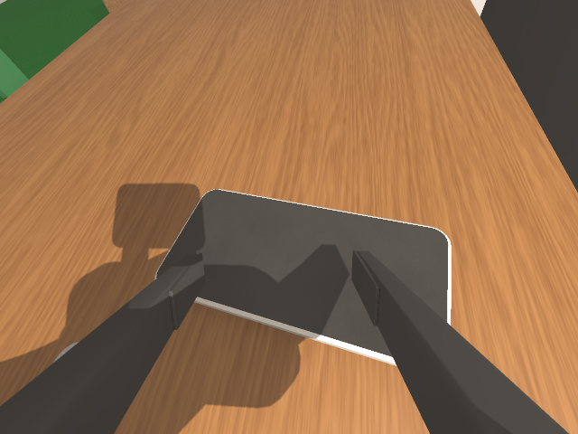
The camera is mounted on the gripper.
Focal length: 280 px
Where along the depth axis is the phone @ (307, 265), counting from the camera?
around 155 mm
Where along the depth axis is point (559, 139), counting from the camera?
around 491 mm
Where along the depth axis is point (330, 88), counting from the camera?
around 266 mm
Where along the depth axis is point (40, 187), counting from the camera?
around 236 mm
